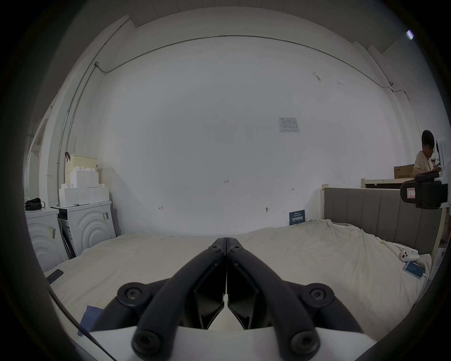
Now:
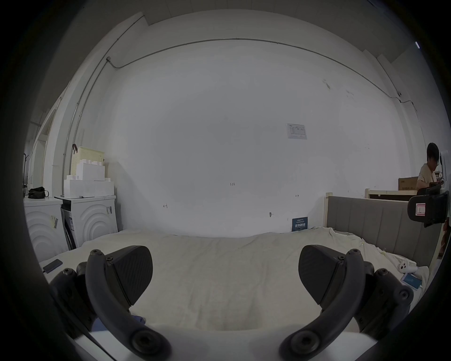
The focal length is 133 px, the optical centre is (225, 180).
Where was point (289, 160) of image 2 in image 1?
[282, 154]
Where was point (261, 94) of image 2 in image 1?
[251, 89]
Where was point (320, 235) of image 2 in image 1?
[318, 227]
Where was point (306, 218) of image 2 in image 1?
[303, 211]
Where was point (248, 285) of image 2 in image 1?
hidden
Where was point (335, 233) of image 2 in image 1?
[333, 225]
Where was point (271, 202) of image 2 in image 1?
[266, 197]
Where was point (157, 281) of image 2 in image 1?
hidden
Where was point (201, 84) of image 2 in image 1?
[189, 83]
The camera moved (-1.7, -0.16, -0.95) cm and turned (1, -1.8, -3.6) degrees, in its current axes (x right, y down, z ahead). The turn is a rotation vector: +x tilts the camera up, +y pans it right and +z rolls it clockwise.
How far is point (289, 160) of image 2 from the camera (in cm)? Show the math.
In image 1: (282, 154)
Lens distortion: small
With the camera's turn undone = (282, 154) rotated by (-1, 1.8, 3.6) degrees = (288, 160)
Shift in x = 288 - 289 = -1 px, too small to triangulate
Estimated depth ≈ 115.6 cm
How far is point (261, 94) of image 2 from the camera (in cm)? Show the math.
In image 1: (251, 89)
Lens distortion: too large to triangulate
Estimated depth ≈ 119.3 cm
